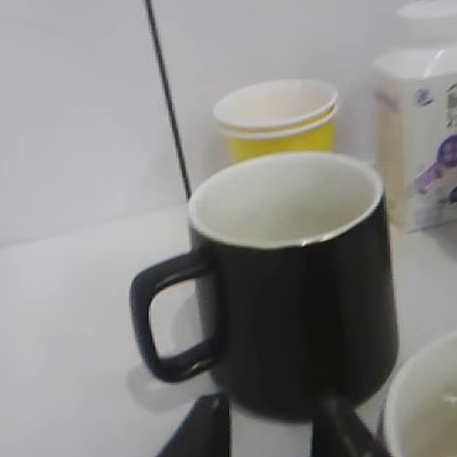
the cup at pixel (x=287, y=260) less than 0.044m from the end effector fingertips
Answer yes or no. No.
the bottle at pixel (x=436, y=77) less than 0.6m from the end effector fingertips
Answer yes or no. Yes.
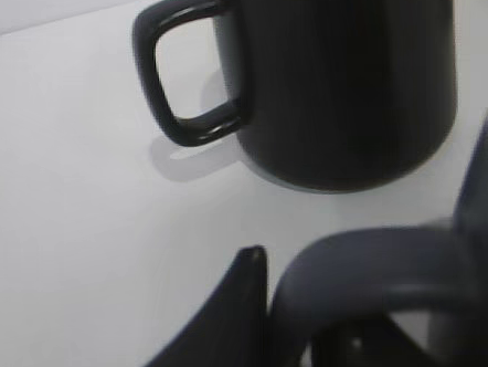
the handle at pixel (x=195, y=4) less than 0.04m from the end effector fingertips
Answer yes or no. No.
